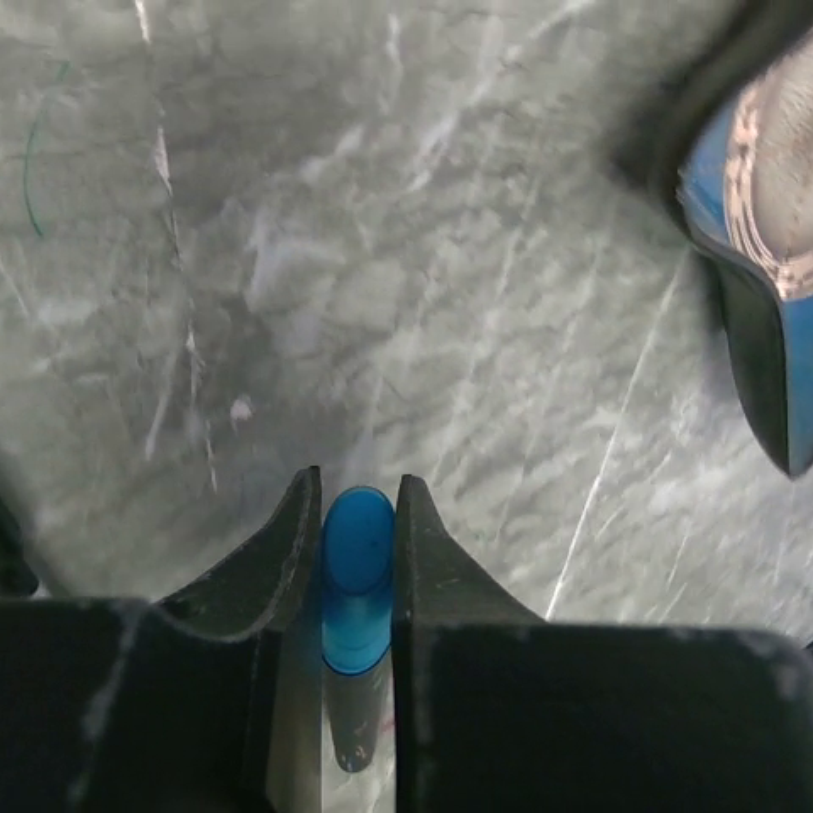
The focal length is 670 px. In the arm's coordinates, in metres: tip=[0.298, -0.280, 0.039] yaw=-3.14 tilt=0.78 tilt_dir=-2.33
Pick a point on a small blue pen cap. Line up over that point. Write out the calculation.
Small blue pen cap: pixel (359, 520)
Where the gripper would land: (316, 450)
Error right in the image ~ -0.014 m, ignoring height (the point only appears right of the landing spot because of the viewpoint)
Error up in the image ~ 0.005 m, ignoring height (the point only appears below the landing spot because of the viewpoint)
Image right, in the arm's axes = (cos(yaw), sin(yaw)) = (cos(-3.14), sin(-3.14)) = (-1.000, -0.002)
Image up, in the arm's axes = (-sin(yaw), cos(yaw)) = (0.002, -1.000)
Move = error right * image right + error up * image up = -0.014 * (-1.000, -0.002) + 0.005 * (0.002, -1.000) = (0.014, -0.005) m
Target = tip + move = (0.298, -0.280) + (0.014, -0.005) = (0.312, -0.285) m
Distance to move = sqrt(0.014**2 + (-0.005)**2) = 0.015 m
Lined up to begin with (within 0.02 m)? 0.015 < 0.02, so yes
